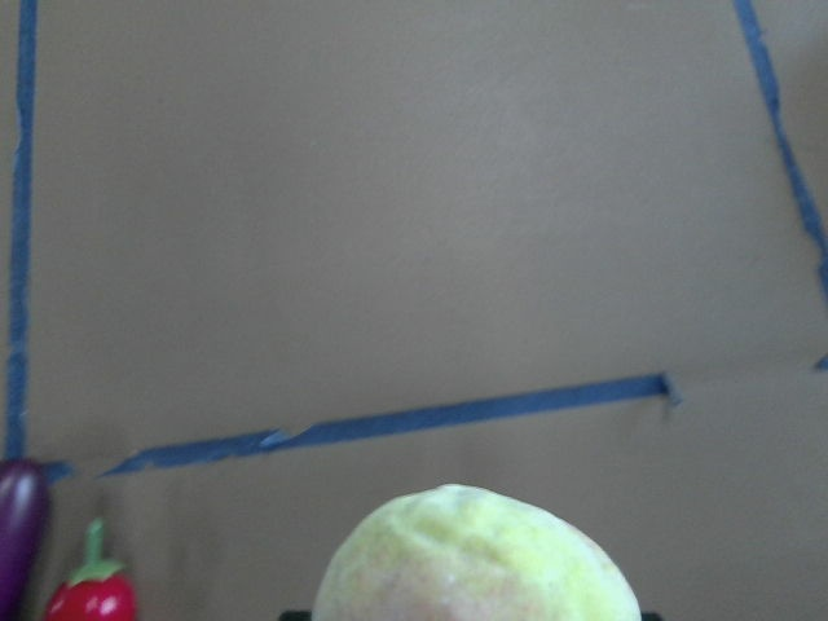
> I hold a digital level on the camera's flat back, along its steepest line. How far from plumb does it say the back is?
76°
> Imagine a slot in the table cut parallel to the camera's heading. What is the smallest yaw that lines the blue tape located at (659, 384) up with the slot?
87°
